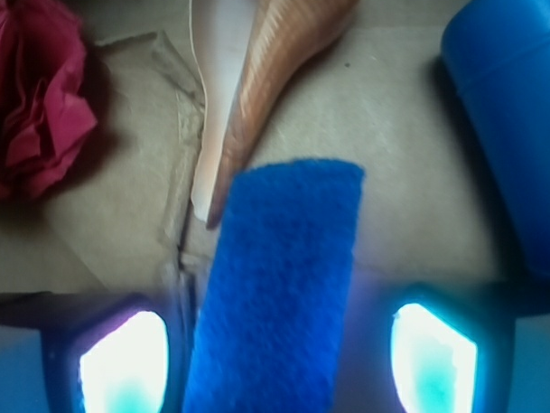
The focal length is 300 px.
Relative to the camera, the surface at [385, 242] sits at a depth of 7.6 cm.
The segment joining the surface at [462, 256] and the surface at [447, 173] has a length of 2.1 cm.
The depth at the surface at [33, 184] is 6.5 cm.
The surface at [304, 107] is at a depth of 7.7 cm.
The surface at [385, 242] and the surface at [304, 107] are 4.0 cm apart.
